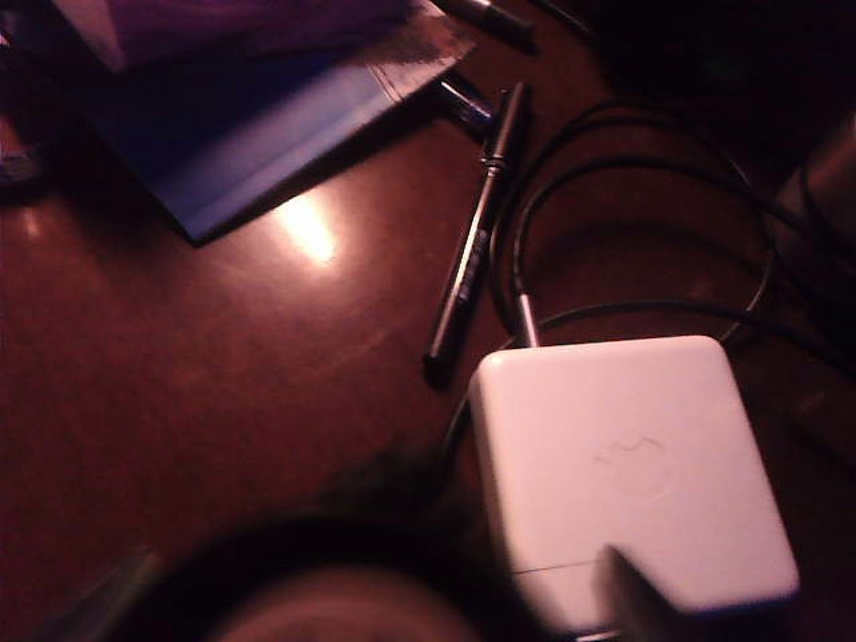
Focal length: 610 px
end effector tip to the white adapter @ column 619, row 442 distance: 101 millimeters
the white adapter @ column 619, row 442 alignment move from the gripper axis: right 60 millimeters; down 40 millimeters
